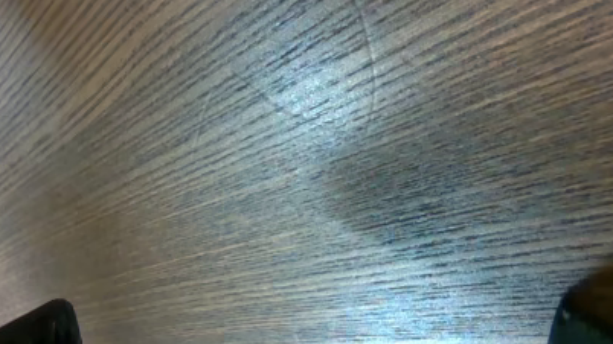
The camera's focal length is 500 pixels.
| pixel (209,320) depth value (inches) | 6.4 |
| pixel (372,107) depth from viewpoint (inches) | 4.0 |
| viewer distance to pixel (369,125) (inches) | 4.1 |
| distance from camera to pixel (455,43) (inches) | 3.4 |
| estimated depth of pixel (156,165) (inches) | 5.8 |
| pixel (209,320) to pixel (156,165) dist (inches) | 2.1 |
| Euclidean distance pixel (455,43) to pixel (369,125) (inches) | 1.0 |
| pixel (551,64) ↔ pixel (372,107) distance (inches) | 1.4 |
